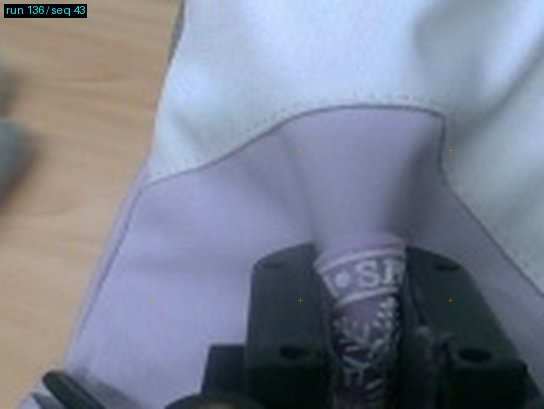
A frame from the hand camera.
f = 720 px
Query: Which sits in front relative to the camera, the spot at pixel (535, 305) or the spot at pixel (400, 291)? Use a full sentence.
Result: Between the spot at pixel (535, 305) and the spot at pixel (400, 291), the one that comes first in depth is the spot at pixel (400, 291).
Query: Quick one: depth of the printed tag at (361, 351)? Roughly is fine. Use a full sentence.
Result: The camera sees the printed tag at (361, 351) at a depth of 92 millimeters.
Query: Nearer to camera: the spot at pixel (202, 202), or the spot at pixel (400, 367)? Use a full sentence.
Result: In the depth comparison of the spot at pixel (202, 202) and the spot at pixel (400, 367), the closer one is the spot at pixel (400, 367).
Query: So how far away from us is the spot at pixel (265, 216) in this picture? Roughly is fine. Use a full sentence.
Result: Looking through the camera, the spot at pixel (265, 216) is about 110 millimeters away.
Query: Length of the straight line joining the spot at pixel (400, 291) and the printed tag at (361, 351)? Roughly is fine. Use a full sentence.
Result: The printed tag at (361, 351) lies at a distance from the spot at pixel (400, 291) of about 10 millimeters.
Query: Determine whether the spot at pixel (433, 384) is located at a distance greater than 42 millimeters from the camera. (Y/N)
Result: Y
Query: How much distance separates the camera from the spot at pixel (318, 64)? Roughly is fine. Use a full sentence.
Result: The spot at pixel (318, 64) is at a depth of 103 millimeters.
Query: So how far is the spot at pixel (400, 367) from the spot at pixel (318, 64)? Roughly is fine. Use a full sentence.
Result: Measured point to point, the spot at pixel (400, 367) and the spot at pixel (318, 64) are 44 millimeters apart.
